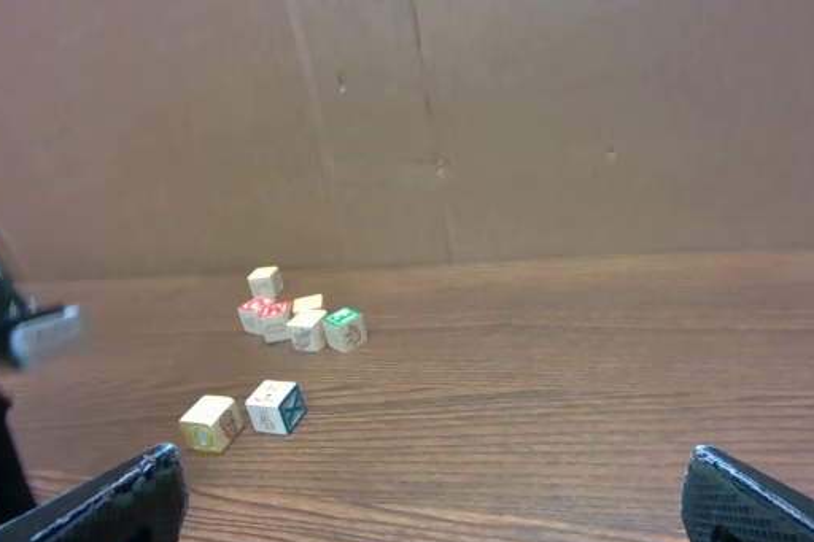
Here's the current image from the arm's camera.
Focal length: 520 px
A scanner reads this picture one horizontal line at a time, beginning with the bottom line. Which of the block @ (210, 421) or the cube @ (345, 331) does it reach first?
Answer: the block
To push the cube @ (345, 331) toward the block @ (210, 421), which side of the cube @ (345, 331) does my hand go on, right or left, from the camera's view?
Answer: right
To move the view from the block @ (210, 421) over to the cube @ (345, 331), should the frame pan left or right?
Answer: right
